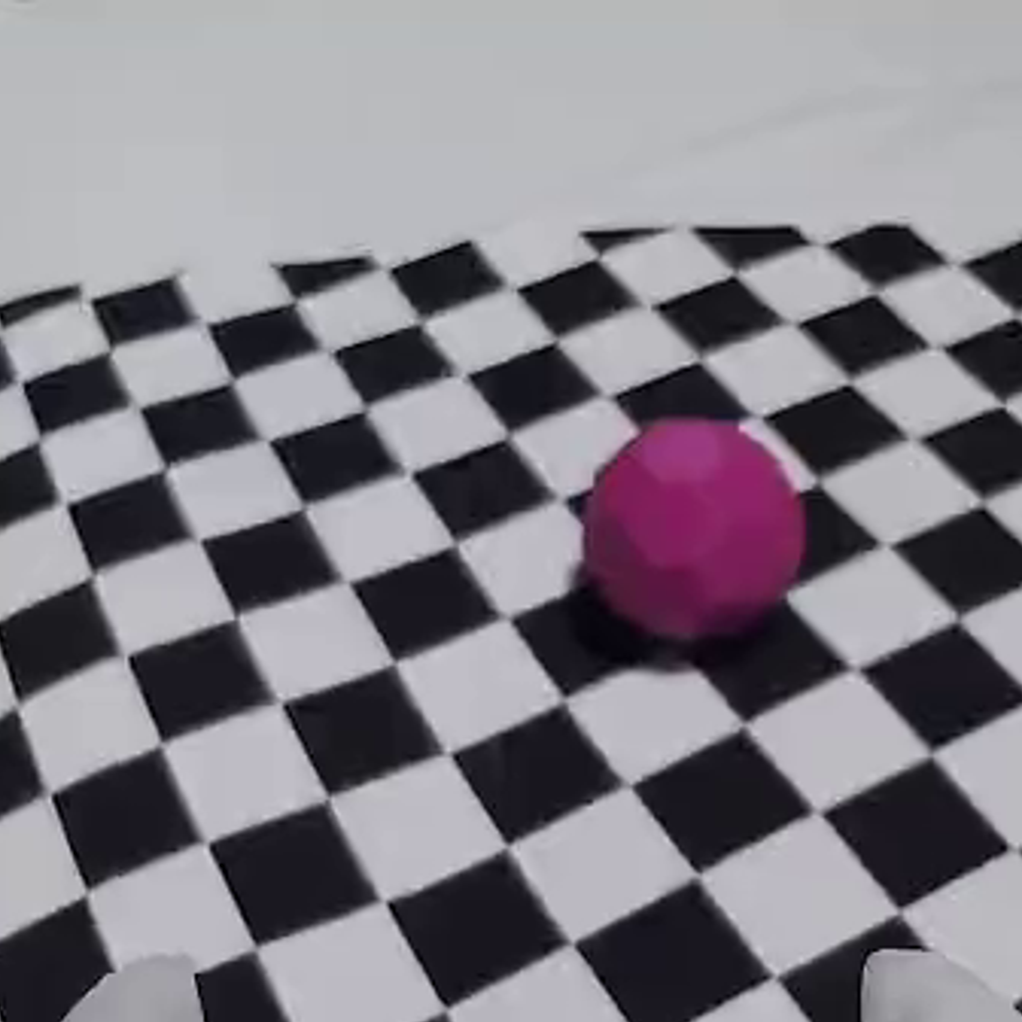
Input: Can you measure the pink ball at pixel x=695, y=530 to the checkered cloth at pixel x=393, y=825?
(A) 6.1 cm
(B) 9.7 cm
(C) 2.5 cm
(D) 3.9 cm
Output: (A)
Input: Set the gripper width for the pink ball: how wide is it?
(A) 3.4 cm
(B) 6.1 cm
(C) 1.9 cm
Output: (A)
Input: What's the z-distance of the pink ball from the camera?
(A) 11.0 cm
(B) 16.3 cm
(C) 24.0 cm
(D) 35.6 cm
Output: (C)
